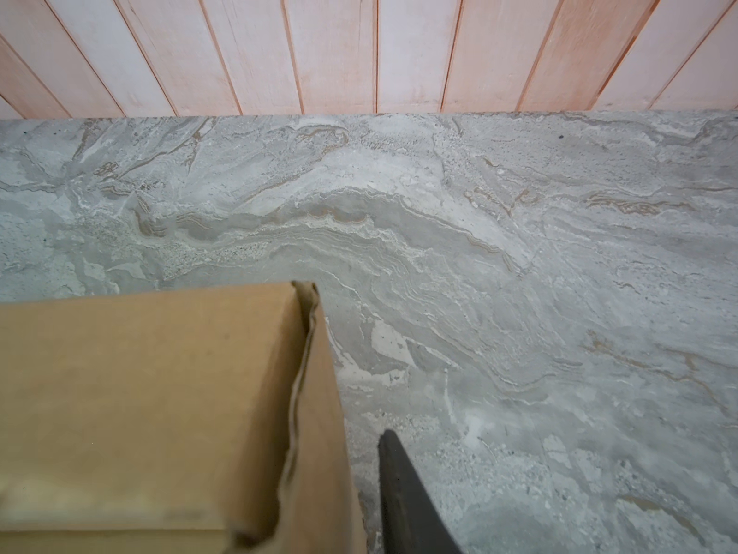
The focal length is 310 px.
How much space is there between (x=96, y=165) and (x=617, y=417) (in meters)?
0.47

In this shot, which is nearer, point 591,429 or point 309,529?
point 309,529

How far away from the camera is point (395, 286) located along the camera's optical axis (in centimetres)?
23.6

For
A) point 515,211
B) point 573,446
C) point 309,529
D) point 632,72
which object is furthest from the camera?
point 632,72

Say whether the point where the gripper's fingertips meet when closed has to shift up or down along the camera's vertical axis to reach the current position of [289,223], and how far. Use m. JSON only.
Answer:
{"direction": "up", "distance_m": 0.091}

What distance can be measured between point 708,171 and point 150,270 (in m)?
0.46

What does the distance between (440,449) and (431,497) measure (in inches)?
0.95

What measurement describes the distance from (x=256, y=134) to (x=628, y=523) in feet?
1.25

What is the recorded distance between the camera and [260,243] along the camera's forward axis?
9.92 inches

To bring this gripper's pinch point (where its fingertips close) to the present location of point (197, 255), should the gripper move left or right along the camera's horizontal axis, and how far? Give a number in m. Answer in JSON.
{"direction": "left", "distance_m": 0.134}

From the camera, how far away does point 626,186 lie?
27.0cm

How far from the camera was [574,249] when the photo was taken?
0.25m

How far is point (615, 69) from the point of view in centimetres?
28.2

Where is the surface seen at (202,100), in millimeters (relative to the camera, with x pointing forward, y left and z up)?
(311, 177, 175)

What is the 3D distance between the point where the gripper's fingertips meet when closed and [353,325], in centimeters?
13.0

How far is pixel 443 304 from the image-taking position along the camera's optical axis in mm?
229

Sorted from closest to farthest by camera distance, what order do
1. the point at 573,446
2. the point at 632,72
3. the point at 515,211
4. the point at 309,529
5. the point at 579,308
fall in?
the point at 309,529, the point at 573,446, the point at 579,308, the point at 515,211, the point at 632,72

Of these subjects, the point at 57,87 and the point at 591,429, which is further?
the point at 57,87

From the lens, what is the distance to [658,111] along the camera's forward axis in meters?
0.30

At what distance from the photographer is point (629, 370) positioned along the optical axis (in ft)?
0.70

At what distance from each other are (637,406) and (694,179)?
0.19 metres

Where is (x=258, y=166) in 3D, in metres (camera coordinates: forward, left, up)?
(0.286, 0.107, 0.098)

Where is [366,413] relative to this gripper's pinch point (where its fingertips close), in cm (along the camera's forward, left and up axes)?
(10.5, -0.7, -3.3)

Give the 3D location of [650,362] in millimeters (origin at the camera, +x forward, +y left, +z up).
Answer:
(214, -175, -50)

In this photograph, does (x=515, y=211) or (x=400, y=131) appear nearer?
(x=515, y=211)

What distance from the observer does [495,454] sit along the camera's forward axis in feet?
0.63

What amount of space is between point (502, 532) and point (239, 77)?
0.39 m
